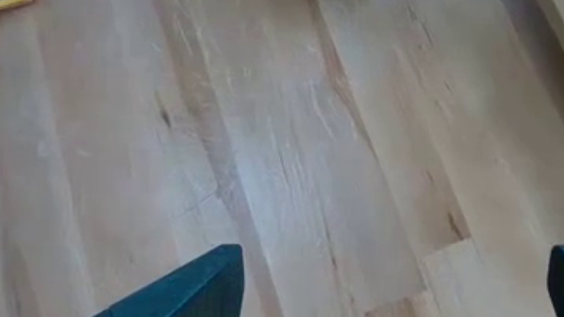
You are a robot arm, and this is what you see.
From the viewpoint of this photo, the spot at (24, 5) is 31.8 cm away.
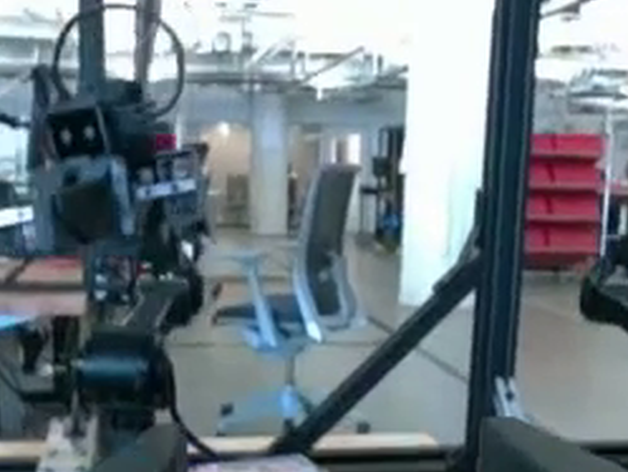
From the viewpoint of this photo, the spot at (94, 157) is 60.3 cm away.
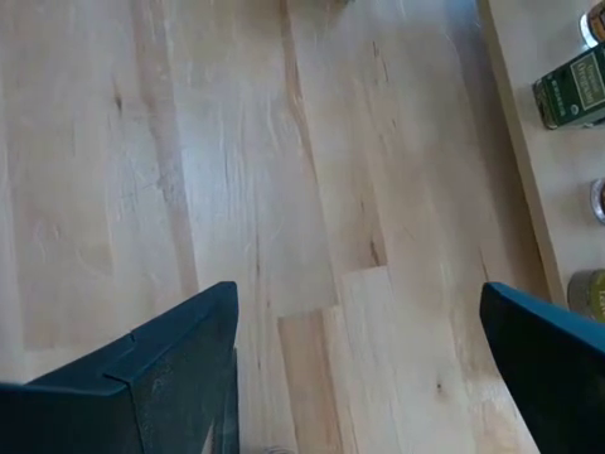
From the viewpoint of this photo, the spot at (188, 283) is 23.9 cm away.
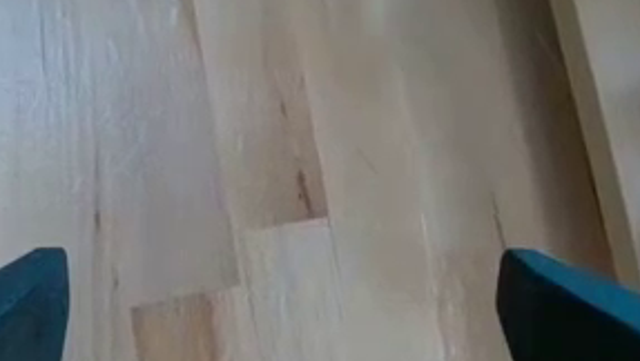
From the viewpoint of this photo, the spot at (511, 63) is 36.0 cm away.
